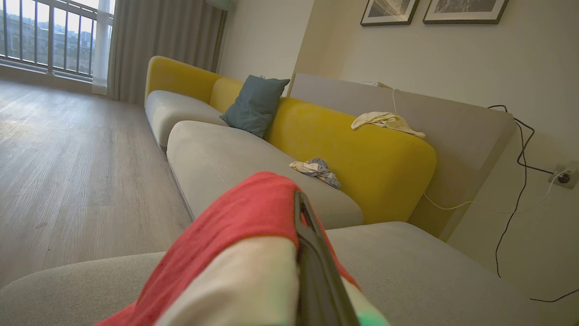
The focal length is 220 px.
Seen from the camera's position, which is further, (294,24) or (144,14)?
(144,14)

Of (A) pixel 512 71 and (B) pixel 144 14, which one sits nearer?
(A) pixel 512 71

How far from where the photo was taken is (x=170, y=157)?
1.288 m

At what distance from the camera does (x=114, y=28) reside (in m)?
2.447

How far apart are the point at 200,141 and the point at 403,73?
137.5cm

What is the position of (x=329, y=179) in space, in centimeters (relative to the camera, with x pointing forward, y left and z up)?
(97.5, -17.9, -7.5)

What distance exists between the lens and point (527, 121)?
1.019 meters

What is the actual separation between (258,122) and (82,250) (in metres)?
1.049

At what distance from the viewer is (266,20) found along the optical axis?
2.362 m

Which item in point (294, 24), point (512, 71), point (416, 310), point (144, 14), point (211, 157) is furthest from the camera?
point (144, 14)

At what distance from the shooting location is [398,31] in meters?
1.560

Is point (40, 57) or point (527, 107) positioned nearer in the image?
point (527, 107)

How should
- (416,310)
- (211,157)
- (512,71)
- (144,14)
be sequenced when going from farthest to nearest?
1. (144,14)
2. (512,71)
3. (211,157)
4. (416,310)

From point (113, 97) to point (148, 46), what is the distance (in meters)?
0.750

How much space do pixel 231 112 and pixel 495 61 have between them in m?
1.575

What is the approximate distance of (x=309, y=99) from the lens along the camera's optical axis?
1.681 meters

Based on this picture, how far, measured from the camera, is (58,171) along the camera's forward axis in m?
1.053

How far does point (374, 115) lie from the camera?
111.2cm

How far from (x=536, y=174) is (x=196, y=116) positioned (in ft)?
6.155

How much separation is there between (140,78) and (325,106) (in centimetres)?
251.7

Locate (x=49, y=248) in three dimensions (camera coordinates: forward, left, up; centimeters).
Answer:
(68.3, 76.3, -27.3)

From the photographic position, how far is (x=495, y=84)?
3.692 feet

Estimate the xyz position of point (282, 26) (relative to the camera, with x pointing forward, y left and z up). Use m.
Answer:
(2.142, 0.060, 1.312)
